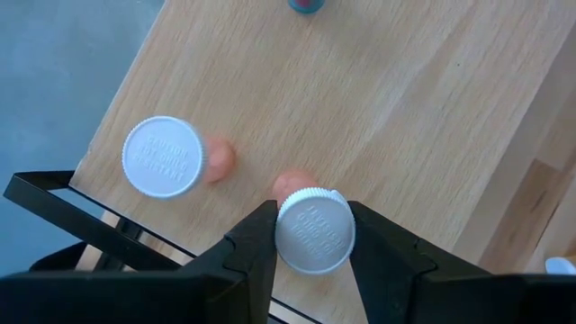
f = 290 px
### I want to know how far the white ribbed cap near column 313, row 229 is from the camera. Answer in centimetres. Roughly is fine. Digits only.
9

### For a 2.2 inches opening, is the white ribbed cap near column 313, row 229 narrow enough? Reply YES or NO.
YES.

